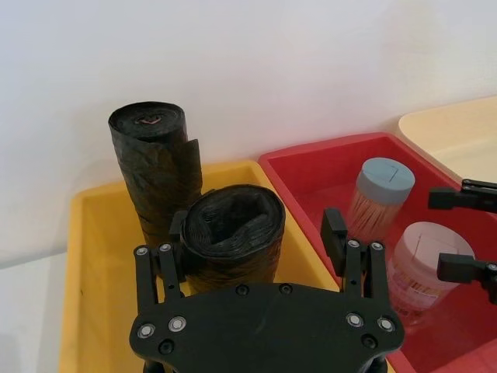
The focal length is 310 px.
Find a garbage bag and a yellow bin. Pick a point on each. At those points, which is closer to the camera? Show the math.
Garbage bag: at (158, 158), depth ~ 19.0 cm
Yellow bin: at (104, 231), depth ~ 28.5 cm
Compare the depths: 19.0 < 28.5
Answer: garbage bag
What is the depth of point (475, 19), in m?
0.367
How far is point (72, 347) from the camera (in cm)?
18.1
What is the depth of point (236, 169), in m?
0.325
